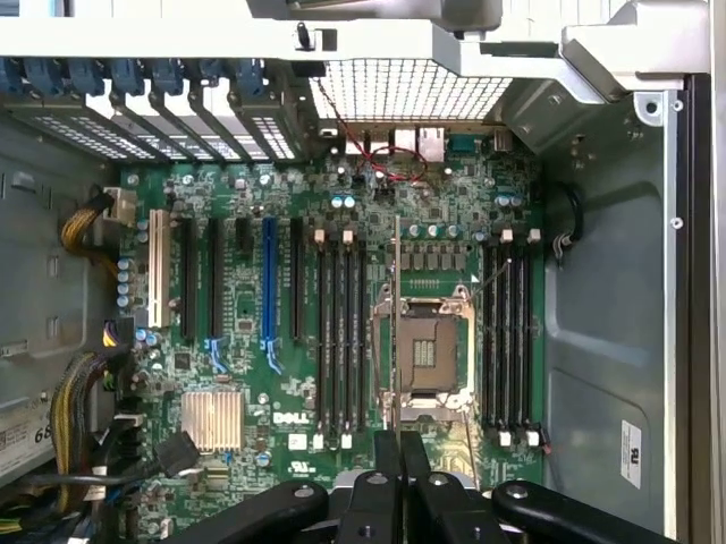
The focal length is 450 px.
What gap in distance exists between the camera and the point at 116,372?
0.954 ft

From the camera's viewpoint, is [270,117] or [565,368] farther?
[565,368]

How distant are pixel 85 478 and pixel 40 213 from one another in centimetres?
15.9

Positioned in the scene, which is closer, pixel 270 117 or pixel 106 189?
pixel 270 117

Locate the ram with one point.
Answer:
(397, 339)

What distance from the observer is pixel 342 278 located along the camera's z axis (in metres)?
0.337

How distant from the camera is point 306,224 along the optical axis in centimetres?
33.9

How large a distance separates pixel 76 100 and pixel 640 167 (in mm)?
287

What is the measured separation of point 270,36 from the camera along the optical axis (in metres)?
0.187

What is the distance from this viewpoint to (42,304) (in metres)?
0.267

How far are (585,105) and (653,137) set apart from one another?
0.033 metres

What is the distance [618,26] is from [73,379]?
0.331 m

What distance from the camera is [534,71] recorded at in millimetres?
203

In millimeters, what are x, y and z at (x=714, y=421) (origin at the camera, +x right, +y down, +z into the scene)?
(151, 62, 189)

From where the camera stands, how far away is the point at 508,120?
0.937ft

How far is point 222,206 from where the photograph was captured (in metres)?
0.339

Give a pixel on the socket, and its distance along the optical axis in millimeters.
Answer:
(427,354), 337 millimeters

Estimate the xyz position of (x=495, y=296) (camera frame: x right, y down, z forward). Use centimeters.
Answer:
(10.1, 1.4, 33.8)

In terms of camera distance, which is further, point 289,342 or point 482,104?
point 289,342
